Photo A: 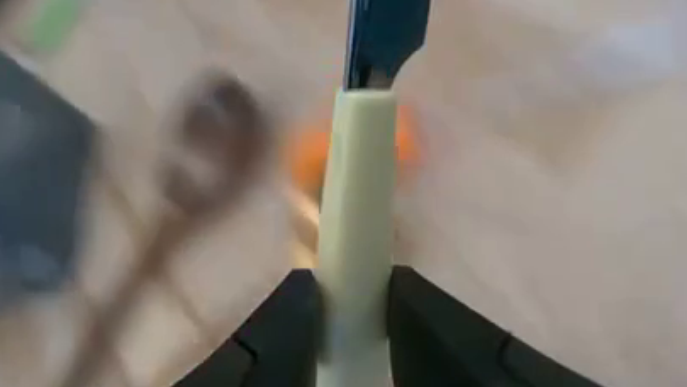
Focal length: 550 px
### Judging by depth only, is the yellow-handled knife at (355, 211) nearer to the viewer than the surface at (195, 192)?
Yes

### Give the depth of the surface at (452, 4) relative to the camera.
~25 centimeters

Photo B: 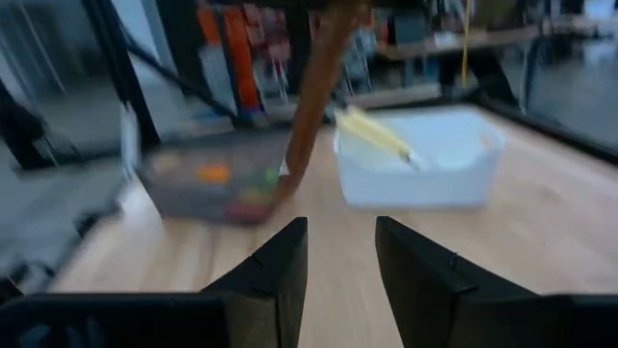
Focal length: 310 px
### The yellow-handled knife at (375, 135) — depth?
~44 centimeters

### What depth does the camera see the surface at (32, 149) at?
~63 centimeters

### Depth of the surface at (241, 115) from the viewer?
~67 centimeters

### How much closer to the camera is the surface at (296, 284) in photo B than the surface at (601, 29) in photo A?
13 centimeters

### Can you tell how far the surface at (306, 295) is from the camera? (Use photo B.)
~30 centimeters

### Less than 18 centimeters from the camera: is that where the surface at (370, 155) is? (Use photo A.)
Yes

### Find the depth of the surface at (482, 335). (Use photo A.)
~8 centimeters

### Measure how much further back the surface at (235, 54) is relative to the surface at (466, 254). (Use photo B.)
~200 centimeters

